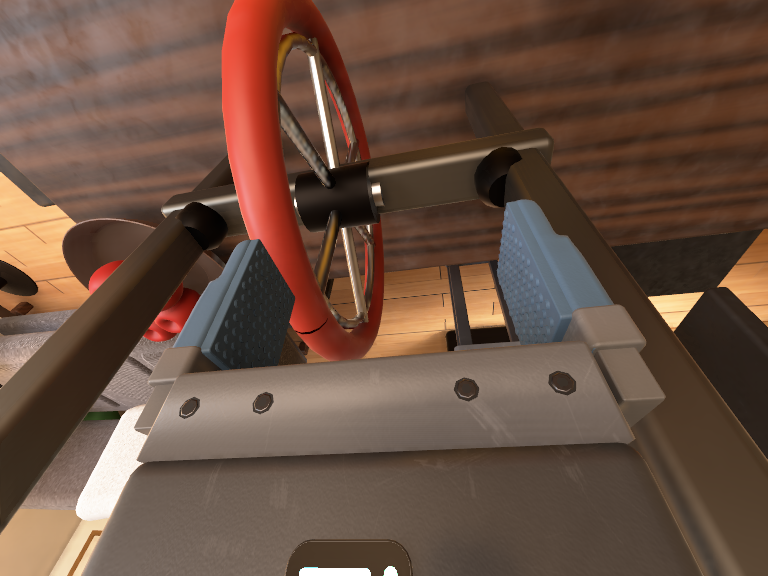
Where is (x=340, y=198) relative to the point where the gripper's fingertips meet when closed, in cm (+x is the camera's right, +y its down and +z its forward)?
(-4.0, -6.9, 15.3)

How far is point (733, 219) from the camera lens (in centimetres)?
56.0

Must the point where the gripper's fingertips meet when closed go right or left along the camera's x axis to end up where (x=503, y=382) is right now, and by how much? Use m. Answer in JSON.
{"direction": "right", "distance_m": 0.023}

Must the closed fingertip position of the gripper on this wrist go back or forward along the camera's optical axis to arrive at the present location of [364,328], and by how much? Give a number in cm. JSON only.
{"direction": "forward", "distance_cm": 19.9}

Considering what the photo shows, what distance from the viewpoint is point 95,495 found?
1.142 metres

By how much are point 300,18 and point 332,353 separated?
0.252 m

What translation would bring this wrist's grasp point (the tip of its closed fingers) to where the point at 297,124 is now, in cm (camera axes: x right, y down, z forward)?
(-6.0, -9.9, 8.0)

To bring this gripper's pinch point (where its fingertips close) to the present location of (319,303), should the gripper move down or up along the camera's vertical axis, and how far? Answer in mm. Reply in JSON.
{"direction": "down", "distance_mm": 23}

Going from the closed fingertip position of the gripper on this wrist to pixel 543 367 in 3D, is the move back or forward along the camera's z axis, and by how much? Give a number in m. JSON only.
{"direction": "back", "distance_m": 0.070}

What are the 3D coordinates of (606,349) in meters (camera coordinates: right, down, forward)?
(0.049, 0.014, 0.068)

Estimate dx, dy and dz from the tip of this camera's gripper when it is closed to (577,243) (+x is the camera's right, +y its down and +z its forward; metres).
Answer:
(0.110, -0.012, 0.044)

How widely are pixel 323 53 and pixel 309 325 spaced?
268 millimetres

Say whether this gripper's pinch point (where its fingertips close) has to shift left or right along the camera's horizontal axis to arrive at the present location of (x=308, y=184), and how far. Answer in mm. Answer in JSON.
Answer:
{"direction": "left", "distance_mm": 71}

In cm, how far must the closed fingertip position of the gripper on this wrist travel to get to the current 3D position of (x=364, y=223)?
18.3

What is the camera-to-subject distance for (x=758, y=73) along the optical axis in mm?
406

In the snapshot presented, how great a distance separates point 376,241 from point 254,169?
0.967ft

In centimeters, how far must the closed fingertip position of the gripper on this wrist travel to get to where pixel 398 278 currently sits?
161.3

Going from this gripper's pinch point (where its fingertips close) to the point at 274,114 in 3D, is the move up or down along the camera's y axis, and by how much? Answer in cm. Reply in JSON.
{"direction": "up", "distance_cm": 7.8}

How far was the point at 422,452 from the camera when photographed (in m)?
0.055

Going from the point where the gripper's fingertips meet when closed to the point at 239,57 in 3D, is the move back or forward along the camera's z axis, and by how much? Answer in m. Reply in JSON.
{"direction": "forward", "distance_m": 0.023}
